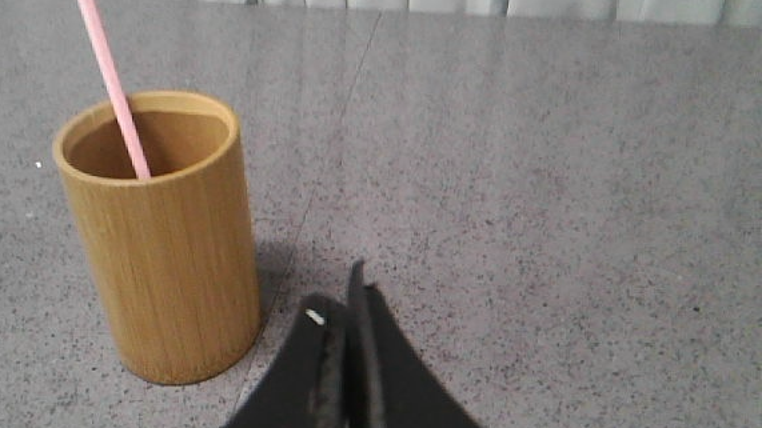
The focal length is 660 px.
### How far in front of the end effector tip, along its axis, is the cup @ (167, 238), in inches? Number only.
6.2

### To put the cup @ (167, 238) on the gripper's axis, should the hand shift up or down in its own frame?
down

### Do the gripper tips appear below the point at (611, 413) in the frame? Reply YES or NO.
NO.

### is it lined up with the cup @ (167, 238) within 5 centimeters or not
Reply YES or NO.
NO.

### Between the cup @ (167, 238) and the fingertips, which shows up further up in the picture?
The cup @ (167, 238).

